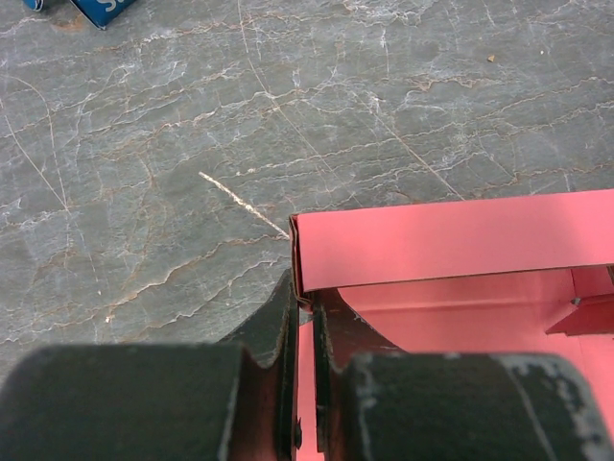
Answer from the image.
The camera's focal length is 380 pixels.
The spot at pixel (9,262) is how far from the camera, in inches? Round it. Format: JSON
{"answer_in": 8}
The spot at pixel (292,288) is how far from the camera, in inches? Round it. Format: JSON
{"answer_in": 5}
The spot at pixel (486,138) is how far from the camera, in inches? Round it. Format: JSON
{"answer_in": 8}
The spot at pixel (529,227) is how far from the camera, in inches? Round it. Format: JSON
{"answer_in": 4}
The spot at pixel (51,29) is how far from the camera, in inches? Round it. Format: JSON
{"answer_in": 9}
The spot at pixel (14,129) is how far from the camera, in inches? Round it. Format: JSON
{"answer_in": 8}
